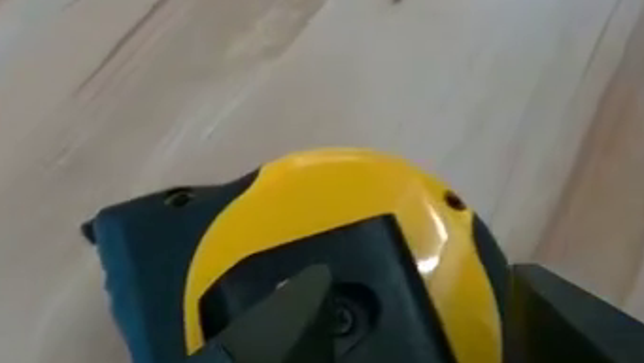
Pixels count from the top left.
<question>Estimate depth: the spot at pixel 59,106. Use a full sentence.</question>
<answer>From the viewpoint of this photo, the spot at pixel 59,106 is 191 mm away.</answer>
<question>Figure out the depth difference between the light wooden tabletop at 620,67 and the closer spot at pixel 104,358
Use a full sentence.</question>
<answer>Seen from the camera, the light wooden tabletop at 620,67 lies further off than the spot at pixel 104,358 by about 55 mm.</answer>
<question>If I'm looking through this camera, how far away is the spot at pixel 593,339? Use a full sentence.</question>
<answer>The spot at pixel 593,339 sits 73 mm from the camera.</answer>
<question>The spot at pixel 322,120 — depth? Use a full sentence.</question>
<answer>The spot at pixel 322,120 is at a depth of 194 mm.</answer>
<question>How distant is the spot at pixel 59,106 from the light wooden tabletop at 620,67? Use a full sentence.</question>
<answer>Measured point to point, the light wooden tabletop at 620,67 and the spot at pixel 59,106 are 188 mm apart.</answer>
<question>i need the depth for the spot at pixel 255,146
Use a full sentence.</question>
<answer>In this image, the depth of the spot at pixel 255,146 is roughly 188 mm.</answer>
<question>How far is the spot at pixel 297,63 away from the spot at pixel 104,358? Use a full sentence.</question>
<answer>In the real scene, the spot at pixel 297,63 and the spot at pixel 104,358 are separated by 106 mm, point to point.</answer>
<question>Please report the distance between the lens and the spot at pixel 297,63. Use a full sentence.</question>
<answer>Measured from the camera, the spot at pixel 297,63 is 204 mm away.</answer>
